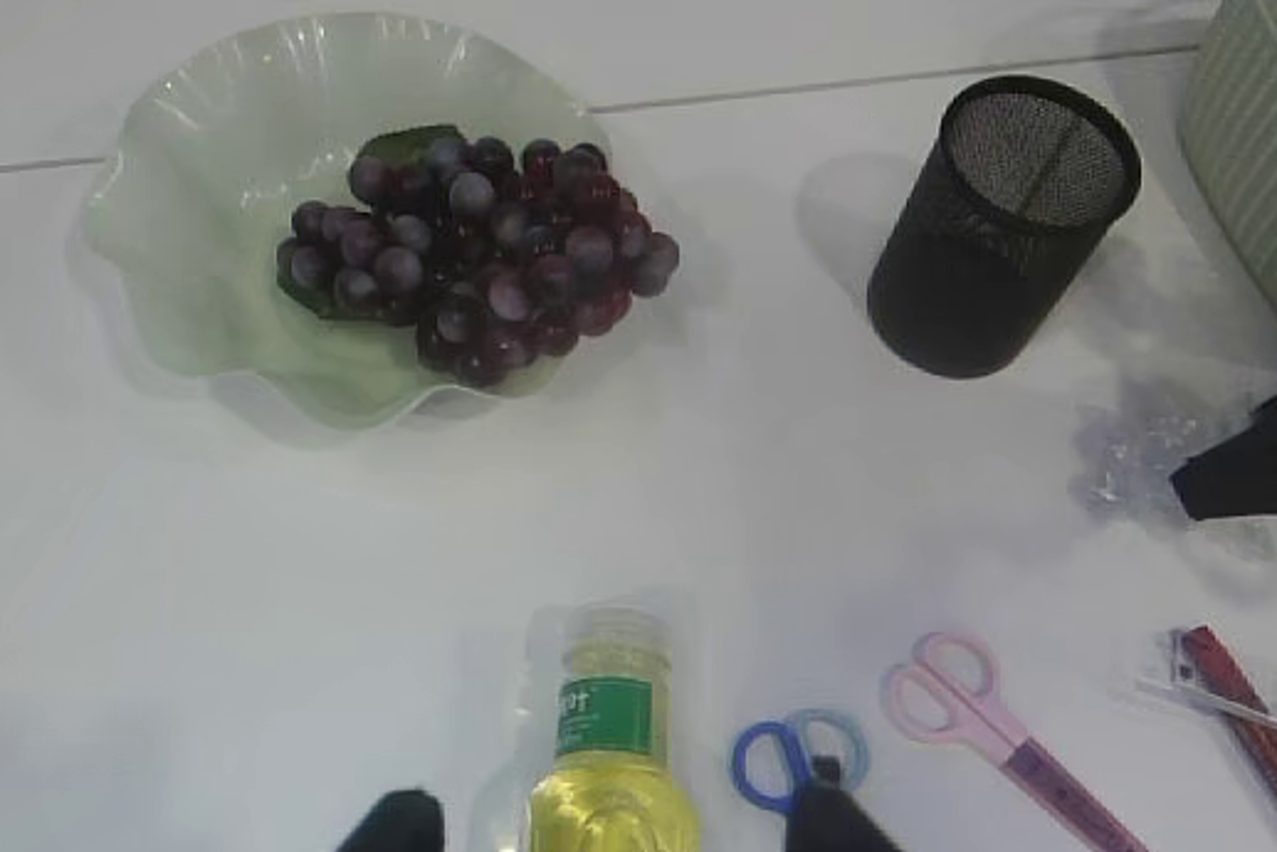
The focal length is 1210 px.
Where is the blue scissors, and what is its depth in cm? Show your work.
Pixel: (794, 734)
Opposite edges: (734, 783), (860, 733)
Size in pixels = √((860 − 734)² + (783 − 733)²) = 136 px
Real size ≈ 5.6 cm
Depth = focal length × real size / size in pixels = 1210 × 5.6 / 136 = 49.8 cm
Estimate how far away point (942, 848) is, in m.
0.466
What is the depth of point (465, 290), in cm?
49.3
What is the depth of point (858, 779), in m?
0.472
